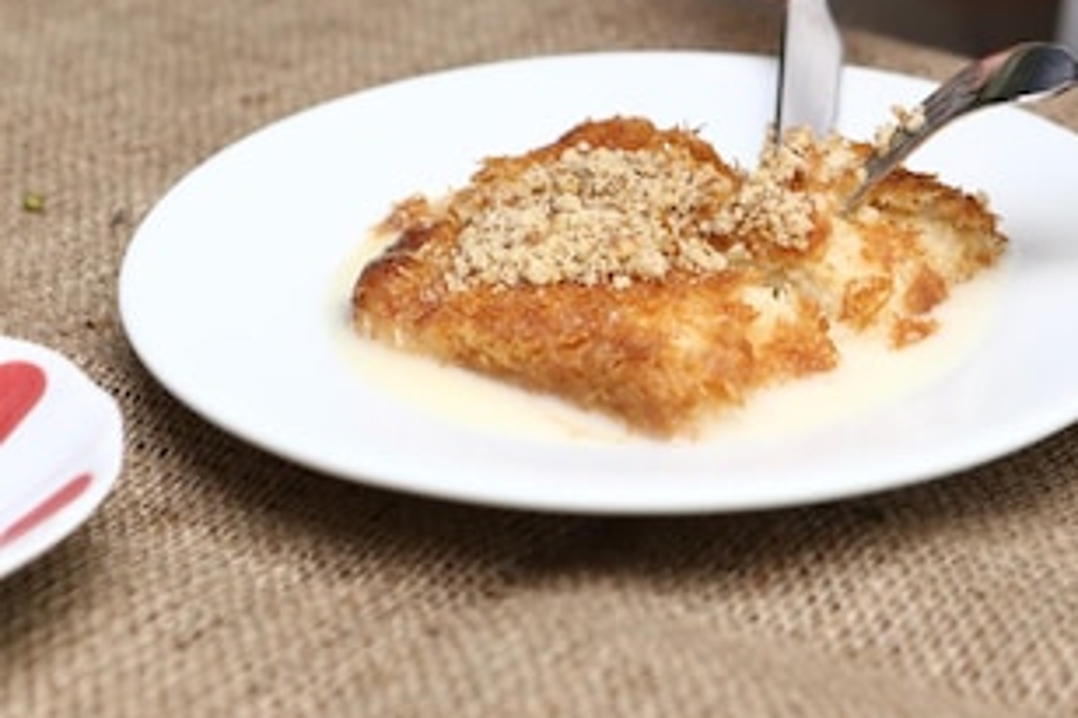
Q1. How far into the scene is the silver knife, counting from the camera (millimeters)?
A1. 1064 millimeters, roughly.

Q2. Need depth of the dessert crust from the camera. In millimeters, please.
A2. About 927 millimeters from the camera.

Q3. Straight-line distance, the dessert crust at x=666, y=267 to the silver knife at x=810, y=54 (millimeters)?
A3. Just about 148 millimeters.

